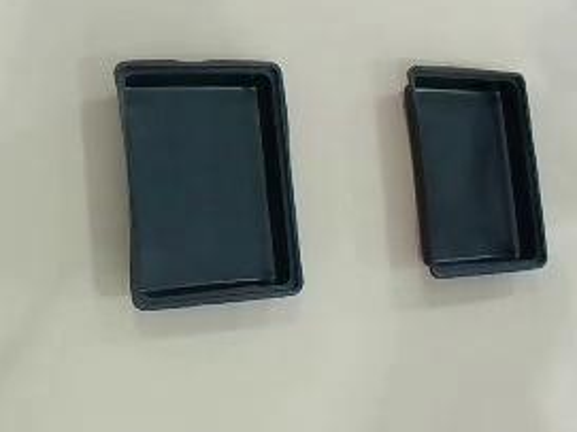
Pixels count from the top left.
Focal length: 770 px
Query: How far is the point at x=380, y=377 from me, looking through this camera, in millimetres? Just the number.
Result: 665
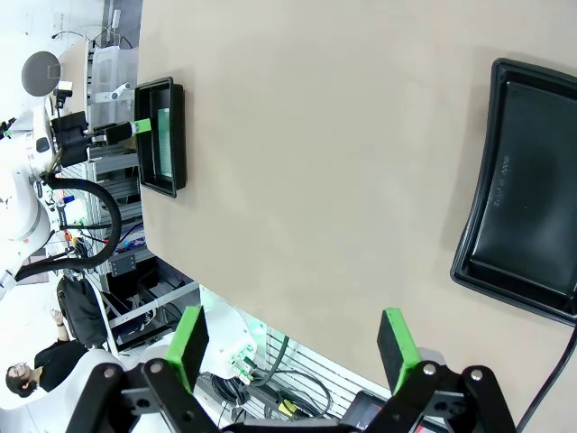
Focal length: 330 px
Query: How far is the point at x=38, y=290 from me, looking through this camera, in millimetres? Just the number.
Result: 2154
